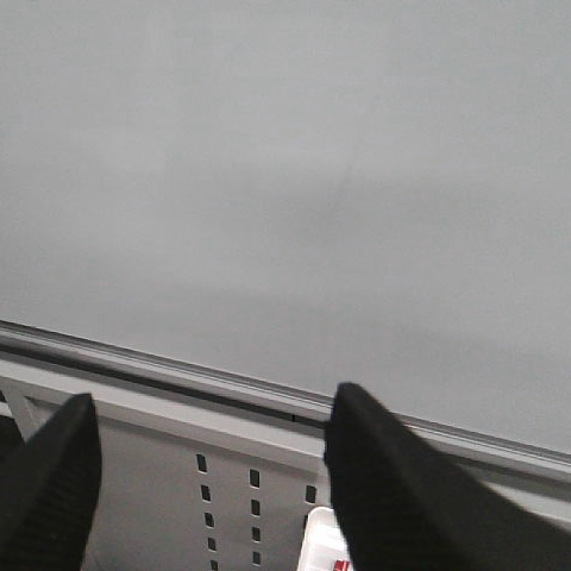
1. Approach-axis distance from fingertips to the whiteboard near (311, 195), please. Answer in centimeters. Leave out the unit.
14.0
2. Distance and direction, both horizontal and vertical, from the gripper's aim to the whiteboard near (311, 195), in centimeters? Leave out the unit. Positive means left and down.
-4.1, -1.6
